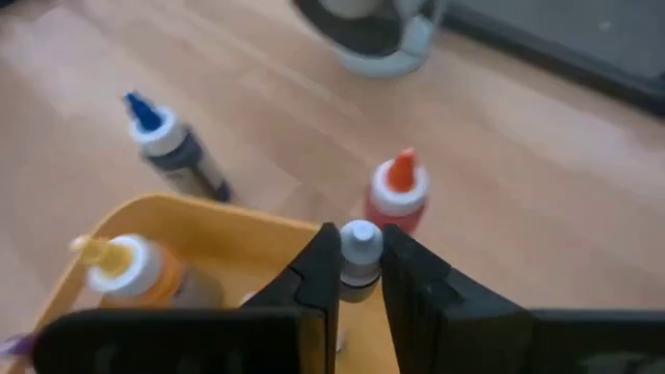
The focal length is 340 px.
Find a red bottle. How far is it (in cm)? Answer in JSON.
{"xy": [398, 188], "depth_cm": 16.6}
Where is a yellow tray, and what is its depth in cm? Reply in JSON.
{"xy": [236, 242], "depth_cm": 23.0}
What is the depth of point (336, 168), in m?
0.291
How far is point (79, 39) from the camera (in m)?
0.399
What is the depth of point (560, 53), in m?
0.318
